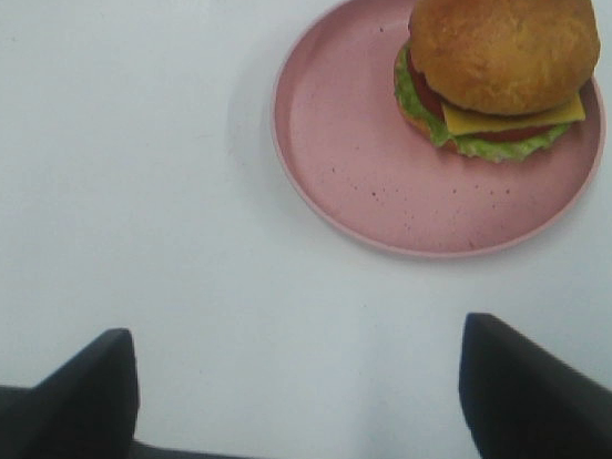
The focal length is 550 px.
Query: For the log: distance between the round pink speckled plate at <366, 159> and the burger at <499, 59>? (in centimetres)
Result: 10.9 cm
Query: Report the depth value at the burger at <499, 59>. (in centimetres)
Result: 30.1 cm
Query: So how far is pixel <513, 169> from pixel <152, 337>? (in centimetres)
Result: 25.5 cm
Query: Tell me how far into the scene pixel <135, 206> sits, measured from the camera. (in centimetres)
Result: 37.3 cm
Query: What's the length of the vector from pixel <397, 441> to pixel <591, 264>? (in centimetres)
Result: 16.2 cm
